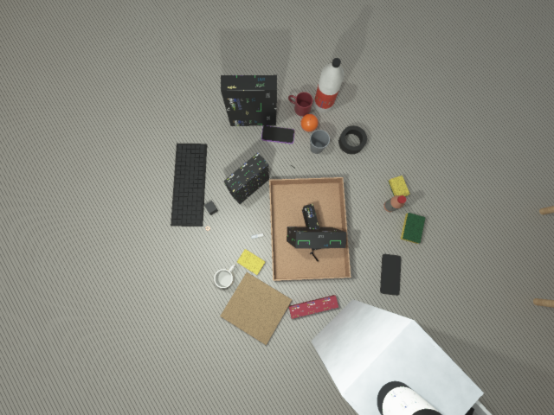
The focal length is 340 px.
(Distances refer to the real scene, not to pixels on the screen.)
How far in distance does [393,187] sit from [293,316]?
0.67 meters

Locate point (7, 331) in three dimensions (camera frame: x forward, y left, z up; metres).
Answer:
(1.311, 1.046, -0.482)

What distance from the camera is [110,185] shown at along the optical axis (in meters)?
1.43

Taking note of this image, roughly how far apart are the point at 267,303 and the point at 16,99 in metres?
1.41

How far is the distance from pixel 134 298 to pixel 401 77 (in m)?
1.50

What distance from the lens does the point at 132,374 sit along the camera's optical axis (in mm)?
1290

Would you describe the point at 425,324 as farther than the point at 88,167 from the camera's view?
No

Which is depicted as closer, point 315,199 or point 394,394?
point 394,394

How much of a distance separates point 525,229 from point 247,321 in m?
1.22

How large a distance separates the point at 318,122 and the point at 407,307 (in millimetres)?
846

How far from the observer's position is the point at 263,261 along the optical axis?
134.8 cm

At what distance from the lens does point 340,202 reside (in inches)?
55.78

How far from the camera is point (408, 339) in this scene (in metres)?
0.78

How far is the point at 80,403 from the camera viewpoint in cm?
126.9

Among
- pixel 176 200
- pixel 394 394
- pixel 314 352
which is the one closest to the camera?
pixel 394 394

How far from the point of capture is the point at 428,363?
768 millimetres

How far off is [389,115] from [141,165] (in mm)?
1106

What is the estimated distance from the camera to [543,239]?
1.42 meters

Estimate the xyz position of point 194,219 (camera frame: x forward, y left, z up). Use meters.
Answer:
(1.389, 0.340, -0.048)

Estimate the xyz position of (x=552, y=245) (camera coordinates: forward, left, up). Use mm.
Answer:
(1411, -1152, -161)

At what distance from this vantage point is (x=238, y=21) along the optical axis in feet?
5.19

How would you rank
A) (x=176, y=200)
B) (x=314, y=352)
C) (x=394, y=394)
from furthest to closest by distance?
(x=176, y=200), (x=314, y=352), (x=394, y=394)
